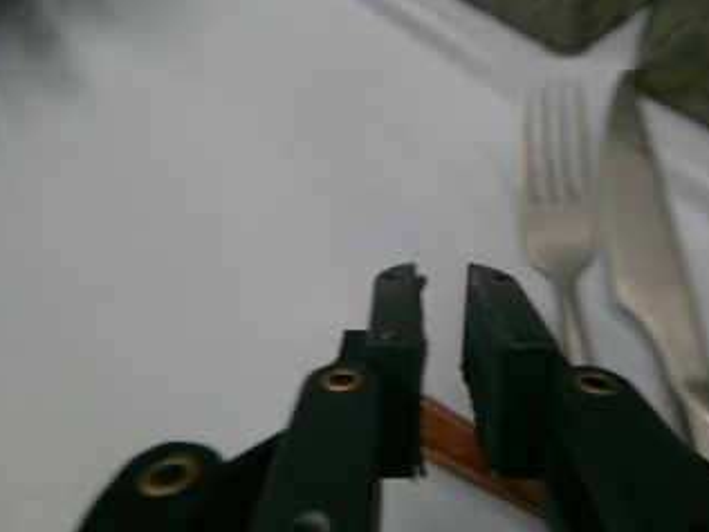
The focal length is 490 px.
**Check which of the brown handle @ (454, 441) and the surface at (97, 391) is farther from the camera. Tell me briefly.**
the surface at (97, 391)

**Figure out whether the fork @ (557, 209) or the surface at (259, 140) is nearer the camera. Tell me briefly.**
Looks like the fork @ (557, 209).

**What depth does the camera see the surface at (606, 454) at? Answer in a sentence.**
The camera is 0.053 m from the surface at (606, 454).

**How much distance separates the camera from the surface at (232, 54)? Tell me briefly.**
Maybe 0.246 m.

**Which is the closer of the two, the surface at (512, 315) or the surface at (75, 483)? Answer in a sentence.**
That would be the surface at (512, 315).

**Tell me the distance from the viewpoint to the surface at (571, 477). Answer in a sentence.**
The depth is 0.061 m.

